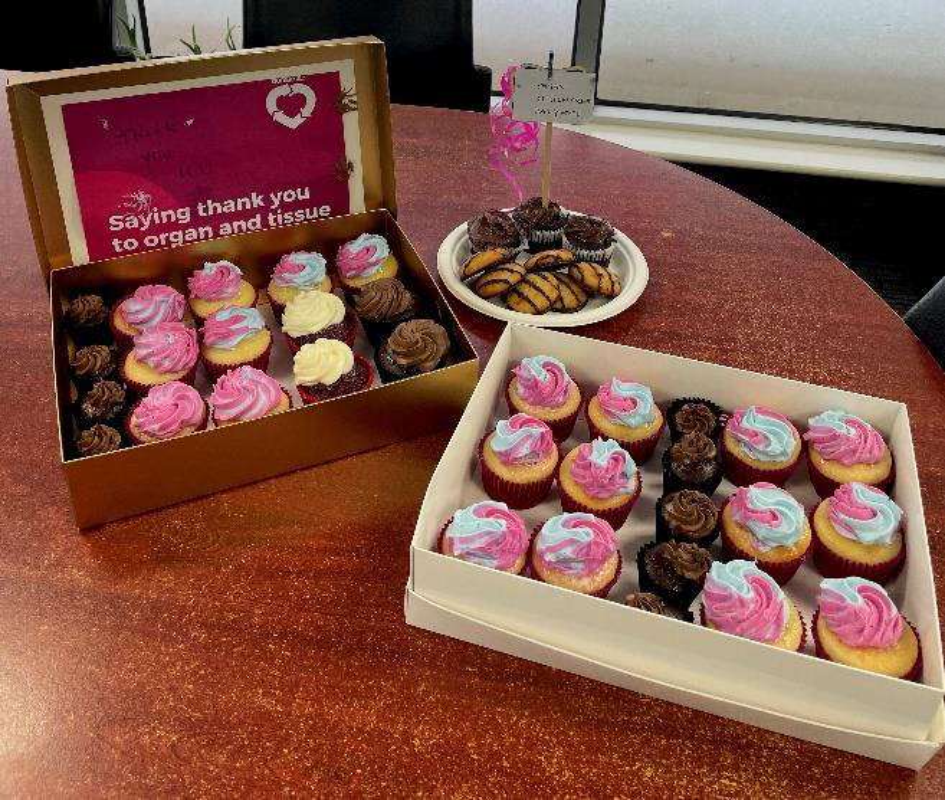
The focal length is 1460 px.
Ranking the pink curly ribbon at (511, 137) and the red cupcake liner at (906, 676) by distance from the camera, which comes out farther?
the pink curly ribbon
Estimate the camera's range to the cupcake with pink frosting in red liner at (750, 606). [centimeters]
100.7 cm
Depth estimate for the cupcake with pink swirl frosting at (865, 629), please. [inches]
39.3 in
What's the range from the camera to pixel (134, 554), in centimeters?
109.3 cm
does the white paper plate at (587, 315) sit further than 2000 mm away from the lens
no
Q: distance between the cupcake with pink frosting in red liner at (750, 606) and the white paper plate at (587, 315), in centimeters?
40.7 cm
